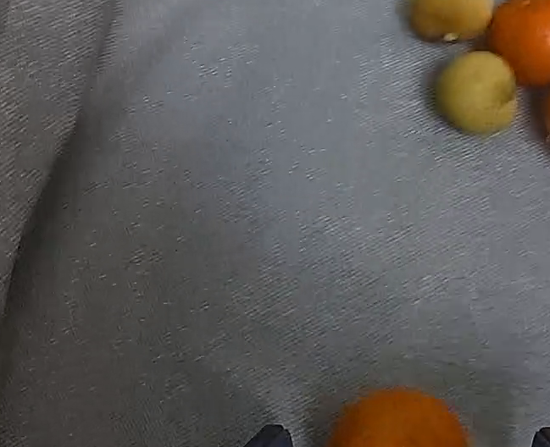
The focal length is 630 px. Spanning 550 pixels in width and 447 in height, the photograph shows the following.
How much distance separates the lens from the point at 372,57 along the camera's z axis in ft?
0.72

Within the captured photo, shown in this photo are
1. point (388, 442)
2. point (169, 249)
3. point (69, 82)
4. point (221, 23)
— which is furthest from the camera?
point (221, 23)

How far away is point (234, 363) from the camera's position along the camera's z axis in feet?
0.61

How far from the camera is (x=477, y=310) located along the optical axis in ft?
0.62

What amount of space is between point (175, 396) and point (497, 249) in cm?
11.2

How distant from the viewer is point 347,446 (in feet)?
0.45

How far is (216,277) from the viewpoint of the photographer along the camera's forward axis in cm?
19.6

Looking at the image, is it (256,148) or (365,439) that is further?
(256,148)

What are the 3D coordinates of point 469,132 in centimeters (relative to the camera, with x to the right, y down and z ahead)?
(6.2, -3.1, 19.8)

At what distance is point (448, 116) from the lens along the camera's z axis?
19.9 cm

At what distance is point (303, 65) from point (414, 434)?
0.14 meters

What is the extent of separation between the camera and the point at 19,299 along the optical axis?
0.19 meters

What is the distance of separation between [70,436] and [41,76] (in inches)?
4.17

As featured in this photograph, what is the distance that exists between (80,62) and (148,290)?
7.3cm

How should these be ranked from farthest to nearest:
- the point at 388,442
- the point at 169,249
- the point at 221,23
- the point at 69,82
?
the point at 221,23 > the point at 169,249 > the point at 69,82 > the point at 388,442

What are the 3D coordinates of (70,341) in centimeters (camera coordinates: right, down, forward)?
(-6.6, 3.5, 19.0)

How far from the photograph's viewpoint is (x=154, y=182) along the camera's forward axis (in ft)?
0.67

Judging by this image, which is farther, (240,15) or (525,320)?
(240,15)

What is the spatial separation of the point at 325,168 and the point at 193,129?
0.153 feet

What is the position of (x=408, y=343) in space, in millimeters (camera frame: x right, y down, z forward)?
(40, 36, 186)

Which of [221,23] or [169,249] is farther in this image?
[221,23]

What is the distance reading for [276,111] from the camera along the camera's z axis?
0.21 meters

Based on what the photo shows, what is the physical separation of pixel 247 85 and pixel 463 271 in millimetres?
97
